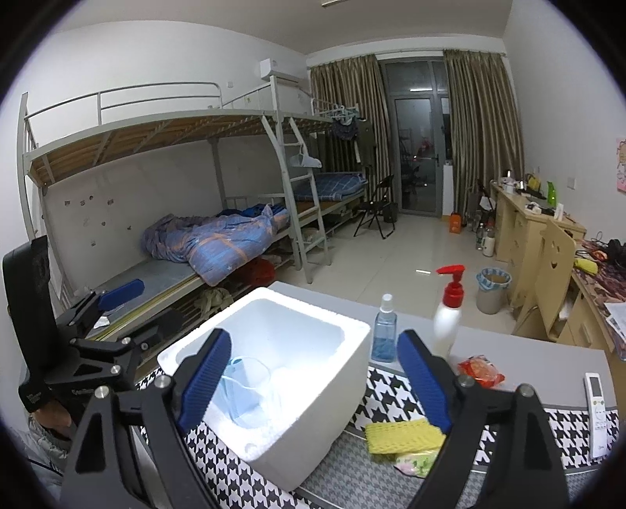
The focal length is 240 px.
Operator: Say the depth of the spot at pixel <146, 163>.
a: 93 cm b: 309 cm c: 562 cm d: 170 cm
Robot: d
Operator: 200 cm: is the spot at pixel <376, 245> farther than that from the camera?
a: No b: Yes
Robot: b
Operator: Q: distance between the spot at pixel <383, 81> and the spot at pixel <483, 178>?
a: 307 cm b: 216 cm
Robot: b
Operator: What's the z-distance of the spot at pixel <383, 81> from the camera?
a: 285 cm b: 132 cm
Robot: a
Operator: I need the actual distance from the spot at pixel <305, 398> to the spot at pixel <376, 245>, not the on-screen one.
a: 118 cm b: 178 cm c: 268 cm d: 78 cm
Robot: c
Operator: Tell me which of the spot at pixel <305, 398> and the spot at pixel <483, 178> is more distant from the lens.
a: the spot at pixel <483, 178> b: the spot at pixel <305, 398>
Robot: a
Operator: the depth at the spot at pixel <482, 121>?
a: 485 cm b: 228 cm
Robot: b
